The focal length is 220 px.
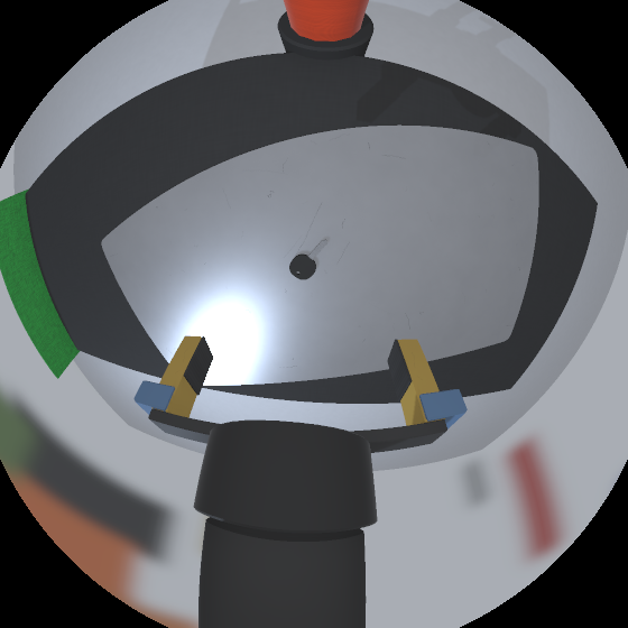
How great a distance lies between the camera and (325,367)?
31.8cm

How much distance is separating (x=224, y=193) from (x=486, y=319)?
38.7 centimetres

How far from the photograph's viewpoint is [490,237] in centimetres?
19.0

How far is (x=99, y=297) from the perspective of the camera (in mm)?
263

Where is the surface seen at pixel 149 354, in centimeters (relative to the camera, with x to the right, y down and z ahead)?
(-32.6, 8.1, 33.6)

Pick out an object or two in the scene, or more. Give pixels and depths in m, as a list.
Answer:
- key [306,262]: 0.223 m

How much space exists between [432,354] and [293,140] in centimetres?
33.8

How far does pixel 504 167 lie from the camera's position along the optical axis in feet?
0.451

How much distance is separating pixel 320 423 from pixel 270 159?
95.13 inches

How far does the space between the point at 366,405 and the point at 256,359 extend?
190.9 cm

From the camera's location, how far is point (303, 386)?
34.9 cm

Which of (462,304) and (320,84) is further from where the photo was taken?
(462,304)

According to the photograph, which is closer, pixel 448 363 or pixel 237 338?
pixel 237 338

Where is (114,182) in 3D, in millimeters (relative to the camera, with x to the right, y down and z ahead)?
(-265, -175, 158)

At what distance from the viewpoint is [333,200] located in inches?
7.40

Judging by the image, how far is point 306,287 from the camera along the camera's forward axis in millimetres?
244

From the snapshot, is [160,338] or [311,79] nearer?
[311,79]

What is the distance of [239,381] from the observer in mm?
352
